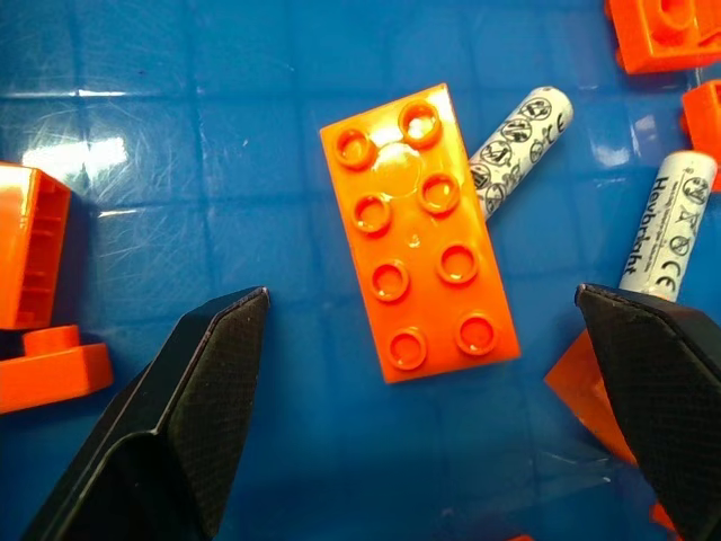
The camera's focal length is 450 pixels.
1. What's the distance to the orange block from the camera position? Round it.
The orange block sits about 4 inches away.
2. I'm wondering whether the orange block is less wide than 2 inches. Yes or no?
Yes
